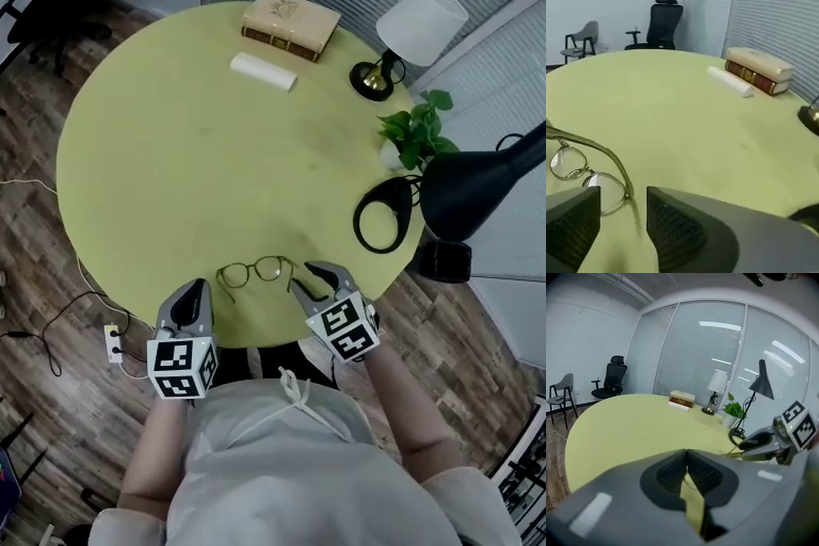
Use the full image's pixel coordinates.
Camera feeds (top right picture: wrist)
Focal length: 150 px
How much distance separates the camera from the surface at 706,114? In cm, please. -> 36.4
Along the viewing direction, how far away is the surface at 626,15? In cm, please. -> 171.6
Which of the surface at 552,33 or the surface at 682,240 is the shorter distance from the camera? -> surface at 682,240
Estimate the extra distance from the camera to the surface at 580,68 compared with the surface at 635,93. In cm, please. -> 5.9
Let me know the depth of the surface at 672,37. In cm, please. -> 178.4
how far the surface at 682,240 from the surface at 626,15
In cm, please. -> 253.7
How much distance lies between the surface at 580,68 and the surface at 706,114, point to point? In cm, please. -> 44.9
